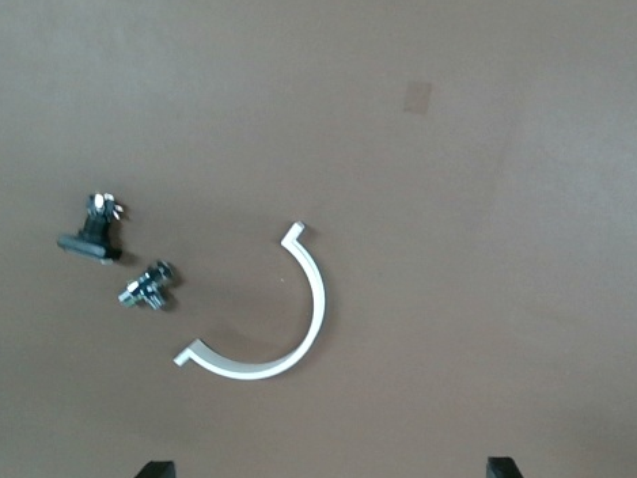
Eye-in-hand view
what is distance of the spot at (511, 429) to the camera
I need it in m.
0.526 metres

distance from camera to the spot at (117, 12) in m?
0.541 metres

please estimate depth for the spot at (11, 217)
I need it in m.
0.583 metres

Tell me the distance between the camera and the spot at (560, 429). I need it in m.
0.518 metres

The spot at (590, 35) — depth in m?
0.473 metres

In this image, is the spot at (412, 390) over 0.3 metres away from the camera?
yes

